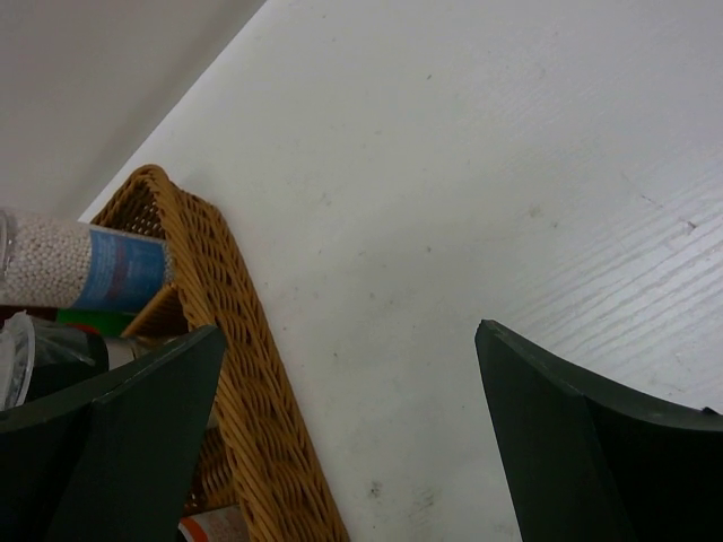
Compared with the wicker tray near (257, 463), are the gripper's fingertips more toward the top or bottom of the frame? The gripper's fingertips are nearer the top of the frame than the wicker tray near (257, 463).
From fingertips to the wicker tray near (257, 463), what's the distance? It measures 11.4 centimeters.
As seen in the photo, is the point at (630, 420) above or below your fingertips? The point at (630, 420) appears below the fingertips in the photo.
